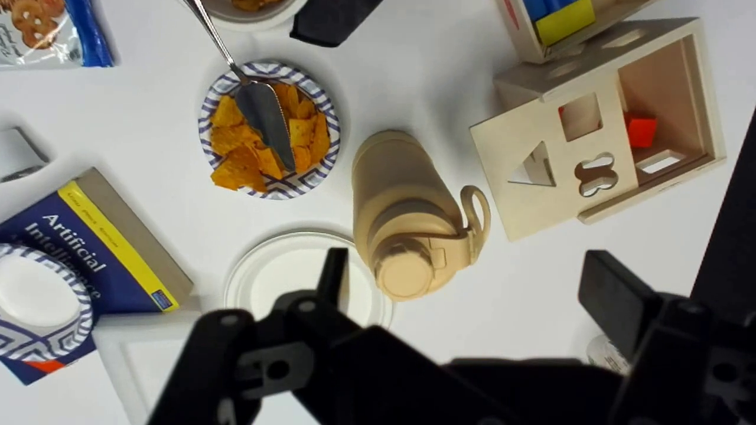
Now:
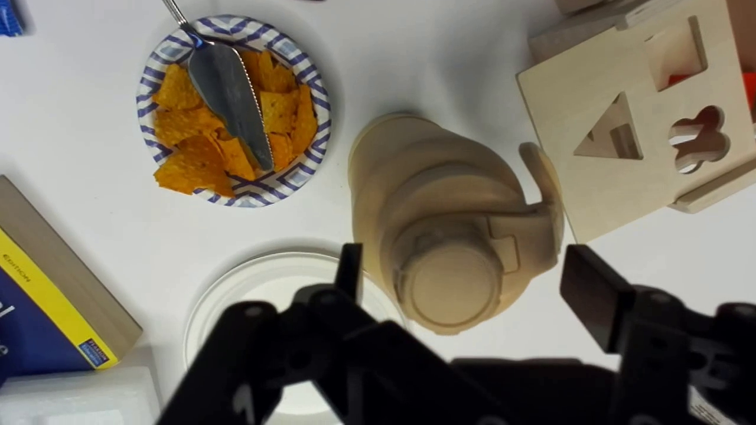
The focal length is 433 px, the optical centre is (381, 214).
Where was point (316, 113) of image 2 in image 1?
[329, 133]
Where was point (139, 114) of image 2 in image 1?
[200, 131]
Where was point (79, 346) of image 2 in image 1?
[151, 294]
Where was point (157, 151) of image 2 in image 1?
[212, 157]
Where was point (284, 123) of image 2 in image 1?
[305, 139]
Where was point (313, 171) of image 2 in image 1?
[325, 175]
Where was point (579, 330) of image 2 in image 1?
[525, 298]
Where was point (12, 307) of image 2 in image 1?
[104, 264]
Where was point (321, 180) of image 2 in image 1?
[330, 181]
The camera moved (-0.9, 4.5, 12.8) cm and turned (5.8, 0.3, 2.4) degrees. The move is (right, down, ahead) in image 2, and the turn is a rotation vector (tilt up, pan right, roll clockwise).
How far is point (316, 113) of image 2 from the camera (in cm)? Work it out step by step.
In image 1: (329, 133)
Lens distortion: small
With the camera's turn undone = (329, 133) rotated by (-5.8, -0.3, -2.4) degrees = (325, 180)
Shift in y = 180 − 113 = 67 px
Pixels from centre = 180 − 214 = -34 px
Depth = (focal length × move down − pixels from centre × move ahead) ÷ shift = (433 × 4.5 − (-34) × 12.8) ÷ 67 = (1948.5 − (-435.2)) ÷ 67 = 2383.7 ÷ 67 = 35.6 cm
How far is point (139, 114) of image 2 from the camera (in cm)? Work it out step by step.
In image 1: (200, 131)
Lens distortion: small
With the camera's turn undone = (200, 131) rotated by (-5.8, -0.3, -2.4) degrees = (197, 183)
Shift in y = 183 − 114 = 69 px
Pixels from centre = 183 − 214 = -31 px
Depth = (focal length × move down − pixels from centre × move ahead) ÷ shift = (433 × 4.5 − (-31) × 12.8) ÷ 69 = (1948.5 − (-396.8)) ÷ 69 = 2345.3 ÷ 69 = 34.0 cm
